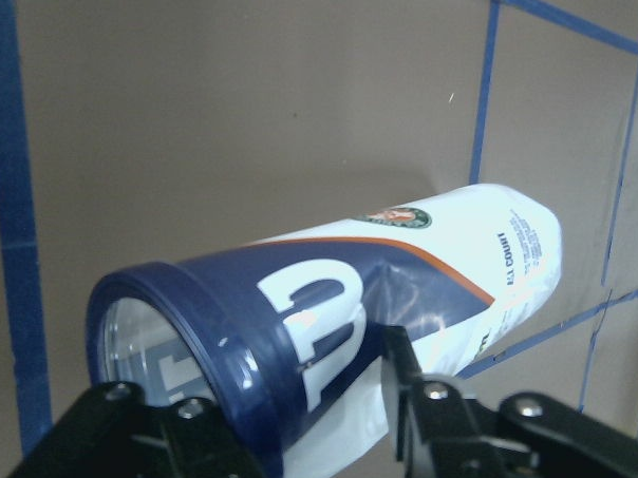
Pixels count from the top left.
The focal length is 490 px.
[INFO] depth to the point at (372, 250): 15.9 cm
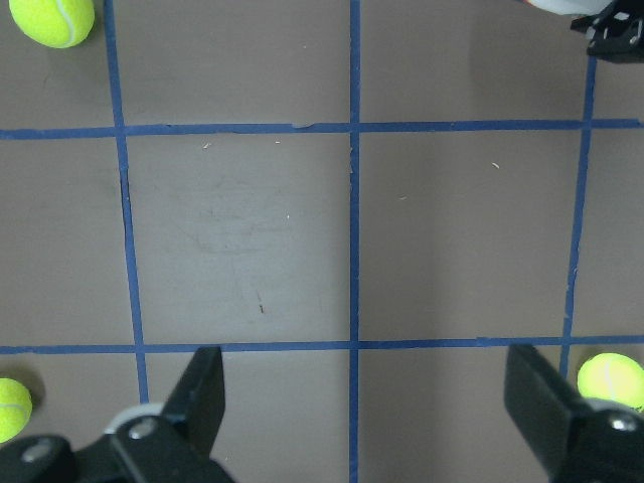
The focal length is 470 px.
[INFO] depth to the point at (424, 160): 48.9 cm
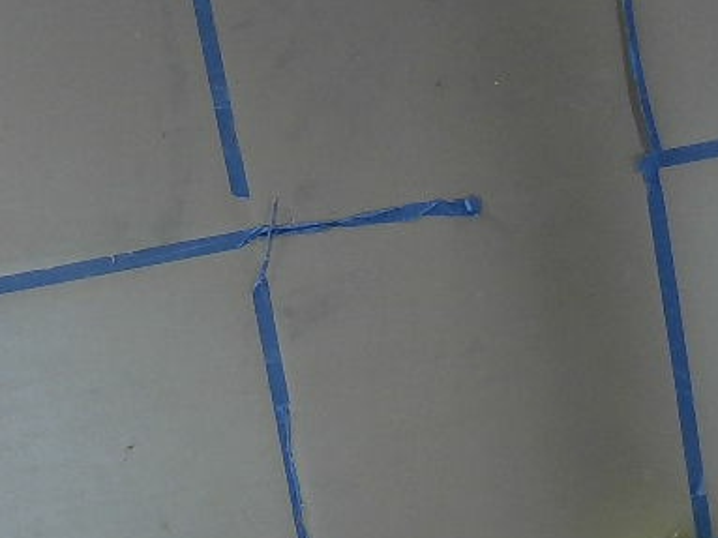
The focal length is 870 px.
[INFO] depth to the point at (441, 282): 51.3 cm
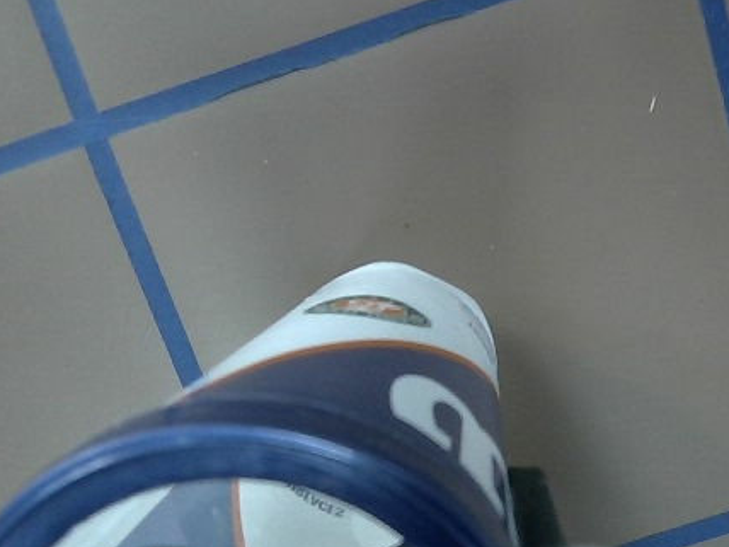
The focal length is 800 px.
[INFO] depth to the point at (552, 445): 32.4 cm
